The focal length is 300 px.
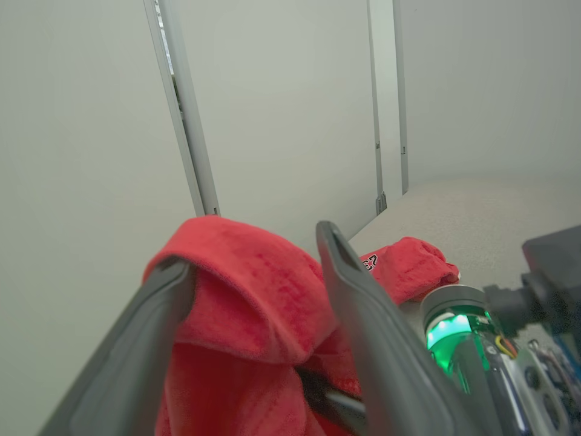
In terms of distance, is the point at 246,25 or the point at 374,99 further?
the point at 374,99

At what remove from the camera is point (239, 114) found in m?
0.712

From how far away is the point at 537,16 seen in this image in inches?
37.03

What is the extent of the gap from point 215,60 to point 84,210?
0.419m

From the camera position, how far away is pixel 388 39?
1.126 m

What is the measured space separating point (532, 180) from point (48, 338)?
1.498m

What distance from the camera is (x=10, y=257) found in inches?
17.45

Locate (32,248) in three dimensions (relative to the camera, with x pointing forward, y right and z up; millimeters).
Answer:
(466, -442, -53)

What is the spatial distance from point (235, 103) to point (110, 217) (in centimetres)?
38.1

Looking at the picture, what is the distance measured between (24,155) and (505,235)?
99.0 centimetres

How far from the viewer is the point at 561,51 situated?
943mm

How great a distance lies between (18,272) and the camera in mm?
455

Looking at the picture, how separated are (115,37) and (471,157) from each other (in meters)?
1.261

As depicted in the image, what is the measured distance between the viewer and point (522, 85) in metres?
1.040

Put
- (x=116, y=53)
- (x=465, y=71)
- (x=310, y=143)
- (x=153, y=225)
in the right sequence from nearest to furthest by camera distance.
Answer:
(x=116, y=53)
(x=153, y=225)
(x=310, y=143)
(x=465, y=71)

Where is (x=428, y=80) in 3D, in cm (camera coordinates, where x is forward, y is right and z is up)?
(114.6, 53.0, 52.9)

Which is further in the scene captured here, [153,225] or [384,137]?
[384,137]

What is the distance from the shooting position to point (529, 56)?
0.992m

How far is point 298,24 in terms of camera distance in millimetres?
823

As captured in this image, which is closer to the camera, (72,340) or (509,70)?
(72,340)

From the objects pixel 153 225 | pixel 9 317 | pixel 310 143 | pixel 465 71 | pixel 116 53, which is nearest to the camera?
pixel 9 317

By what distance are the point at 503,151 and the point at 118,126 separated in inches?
50.93

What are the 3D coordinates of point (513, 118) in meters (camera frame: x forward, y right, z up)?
(1.095, 0.811, 0.361)
